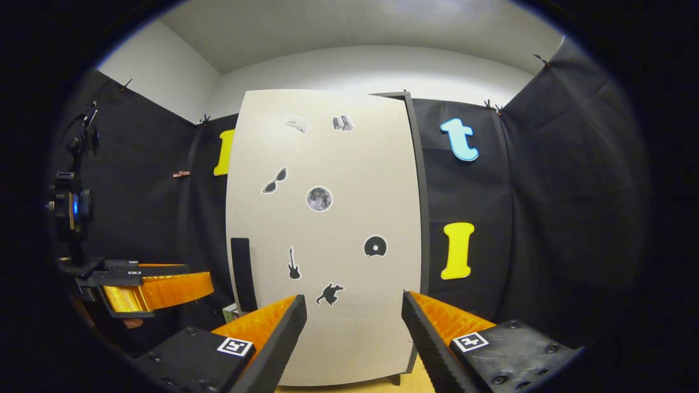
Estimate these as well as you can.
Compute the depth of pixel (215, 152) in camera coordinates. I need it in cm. 86.0 centimeters.
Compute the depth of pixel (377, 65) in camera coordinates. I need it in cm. 117.5 centimeters.
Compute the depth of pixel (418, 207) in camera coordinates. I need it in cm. 37.3 centimeters.
